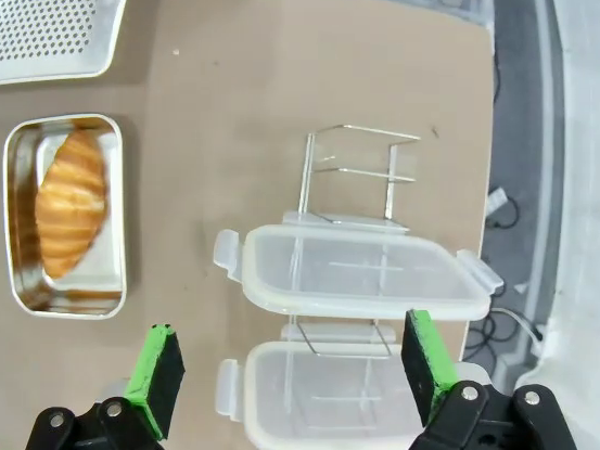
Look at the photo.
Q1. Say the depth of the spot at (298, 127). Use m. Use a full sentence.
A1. The distance from the camera to the spot at (298, 127) is 0.383m.

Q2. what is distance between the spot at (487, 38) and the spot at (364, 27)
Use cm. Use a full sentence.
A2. The spot at (487, 38) and the spot at (364, 27) are 15.6cm apart.

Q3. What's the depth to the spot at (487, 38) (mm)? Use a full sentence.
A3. From where the picture was taken, the spot at (487, 38) is about 397mm away.

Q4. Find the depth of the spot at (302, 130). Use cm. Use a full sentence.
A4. The camera is separated from the spot at (302, 130) by 38.4cm.

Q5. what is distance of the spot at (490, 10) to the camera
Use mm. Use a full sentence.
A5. The spot at (490, 10) has a depth from the camera of 1242mm.

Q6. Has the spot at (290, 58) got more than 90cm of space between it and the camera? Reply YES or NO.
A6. NO

